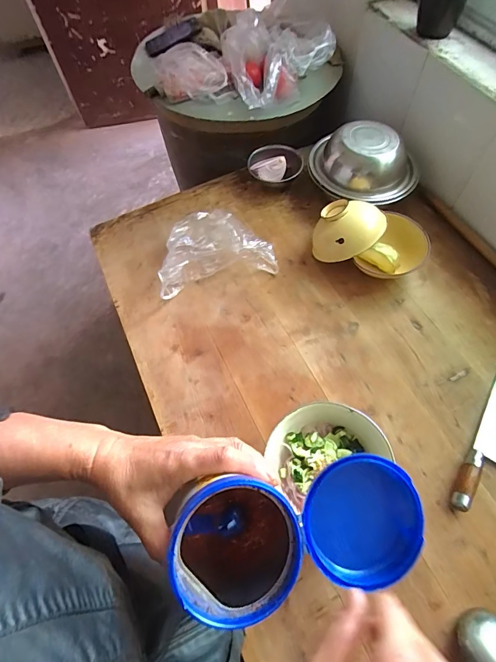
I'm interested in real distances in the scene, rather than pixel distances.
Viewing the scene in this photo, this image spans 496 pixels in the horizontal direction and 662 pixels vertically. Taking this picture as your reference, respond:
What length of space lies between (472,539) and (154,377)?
641mm

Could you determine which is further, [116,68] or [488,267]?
[116,68]

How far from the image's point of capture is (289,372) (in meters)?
0.758

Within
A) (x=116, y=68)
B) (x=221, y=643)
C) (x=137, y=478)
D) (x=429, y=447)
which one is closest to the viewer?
(x=137, y=478)

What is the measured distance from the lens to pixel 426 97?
0.884 m

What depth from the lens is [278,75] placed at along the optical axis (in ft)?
2.836

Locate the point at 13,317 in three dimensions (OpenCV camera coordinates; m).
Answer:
(-1.096, -0.067, 1.809)

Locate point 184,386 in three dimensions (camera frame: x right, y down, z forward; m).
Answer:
(-0.128, 0.112, 0.767)

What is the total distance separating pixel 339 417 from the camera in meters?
0.639

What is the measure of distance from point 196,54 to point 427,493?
1.068 m

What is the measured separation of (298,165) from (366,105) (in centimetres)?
25.6

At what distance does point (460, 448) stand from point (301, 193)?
720 mm

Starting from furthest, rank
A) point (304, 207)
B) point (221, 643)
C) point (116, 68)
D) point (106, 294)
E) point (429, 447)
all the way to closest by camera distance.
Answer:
point (116, 68)
point (106, 294)
point (304, 207)
point (429, 447)
point (221, 643)

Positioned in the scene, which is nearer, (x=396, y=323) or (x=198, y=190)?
(x=396, y=323)

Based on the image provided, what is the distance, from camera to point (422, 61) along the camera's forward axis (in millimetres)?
854

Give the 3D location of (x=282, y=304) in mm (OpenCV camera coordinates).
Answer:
(80, -62, 843)

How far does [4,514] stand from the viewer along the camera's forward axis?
0.239m

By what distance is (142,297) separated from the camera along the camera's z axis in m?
0.880

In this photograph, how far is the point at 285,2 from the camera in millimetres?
946

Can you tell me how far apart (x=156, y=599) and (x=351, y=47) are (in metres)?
1.297

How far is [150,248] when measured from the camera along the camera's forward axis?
3.138 feet

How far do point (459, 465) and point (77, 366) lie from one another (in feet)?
4.559
